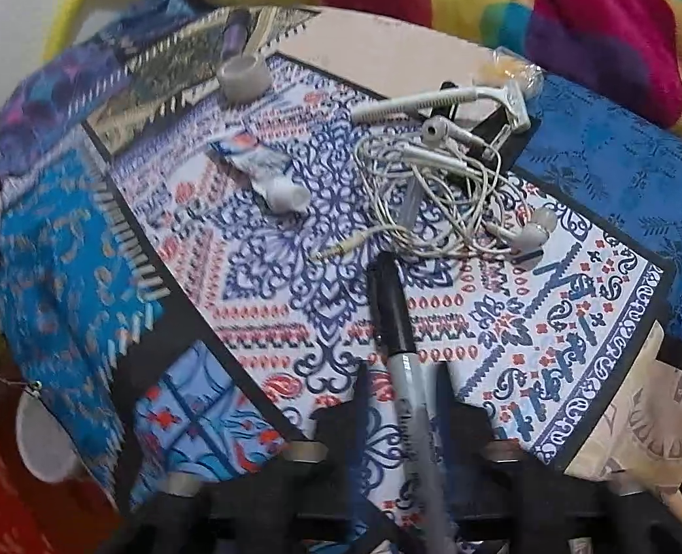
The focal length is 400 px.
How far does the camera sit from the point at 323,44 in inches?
11.70

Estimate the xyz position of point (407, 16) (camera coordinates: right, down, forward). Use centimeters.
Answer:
(5.7, -25.8, 33.5)

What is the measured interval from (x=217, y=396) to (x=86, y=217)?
7.09 inches

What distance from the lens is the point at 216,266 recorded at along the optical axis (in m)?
0.20

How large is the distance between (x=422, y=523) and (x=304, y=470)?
0.267ft

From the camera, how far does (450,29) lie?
0.32m

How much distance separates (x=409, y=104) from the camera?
0.22m

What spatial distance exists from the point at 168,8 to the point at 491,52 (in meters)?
0.59

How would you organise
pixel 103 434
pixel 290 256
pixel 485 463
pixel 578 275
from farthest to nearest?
pixel 103 434 → pixel 290 256 → pixel 578 275 → pixel 485 463

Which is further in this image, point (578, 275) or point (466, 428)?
point (578, 275)

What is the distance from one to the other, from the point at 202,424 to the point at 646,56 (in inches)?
15.02

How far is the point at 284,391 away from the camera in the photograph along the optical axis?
0.536 ft

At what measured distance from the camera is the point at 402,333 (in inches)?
6.22

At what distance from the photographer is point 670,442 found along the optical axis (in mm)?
139

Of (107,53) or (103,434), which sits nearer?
(103,434)

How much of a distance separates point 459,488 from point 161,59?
467 millimetres

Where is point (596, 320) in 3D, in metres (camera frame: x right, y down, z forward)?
(0.110, 0.019, 0.150)

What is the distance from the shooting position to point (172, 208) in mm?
229

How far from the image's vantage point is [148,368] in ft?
0.60

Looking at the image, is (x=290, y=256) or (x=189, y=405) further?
(x=290, y=256)

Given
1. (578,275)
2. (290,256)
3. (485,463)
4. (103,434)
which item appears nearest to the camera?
(485,463)

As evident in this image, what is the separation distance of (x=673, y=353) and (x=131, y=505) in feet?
1.16

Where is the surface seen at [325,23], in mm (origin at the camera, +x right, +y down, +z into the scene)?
(-21, -233, 319)
